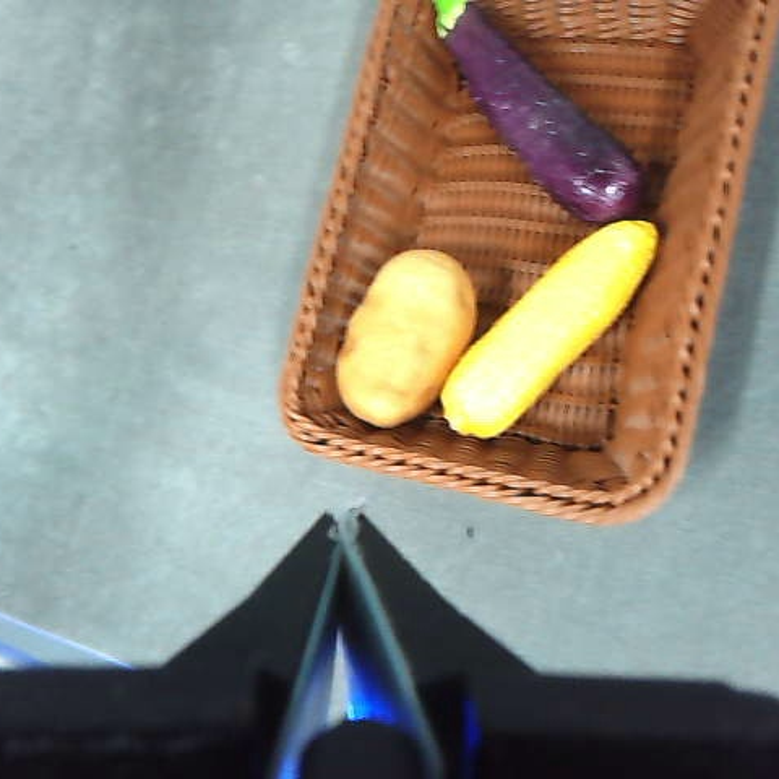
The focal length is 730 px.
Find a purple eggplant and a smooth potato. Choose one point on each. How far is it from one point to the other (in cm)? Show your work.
Purple eggplant: pixel (572, 154), depth ≈ 35.6 cm
Smooth potato: pixel (413, 325), depth ≈ 35.1 cm
Difference in the image plane ≈ 11.3 cm
Depth difference = 35.6 - 35.1 = 0.5 cm
Distance = sqrt(difference in the image plane^2 + depth difference^2) = sqrt(11.3^2 + 0.5^2) = 11.3 cm
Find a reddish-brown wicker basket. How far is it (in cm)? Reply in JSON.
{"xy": [669, 73], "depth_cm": 39.1}
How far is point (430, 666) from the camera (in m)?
0.08
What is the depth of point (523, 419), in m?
0.38
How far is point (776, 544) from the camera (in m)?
0.34
